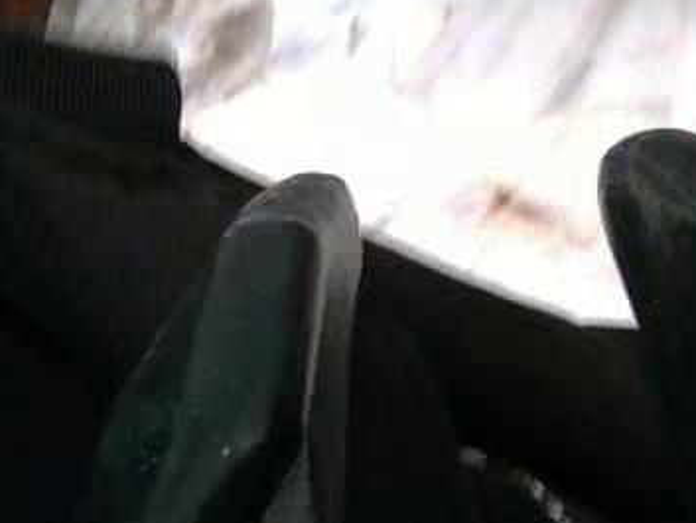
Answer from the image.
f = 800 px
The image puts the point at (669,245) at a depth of 7.4 centimeters.
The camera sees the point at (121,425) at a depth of 6.2 centimeters.
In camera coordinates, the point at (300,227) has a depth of 7.2 centimeters.
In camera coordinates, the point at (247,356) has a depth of 6.1 centimeters.
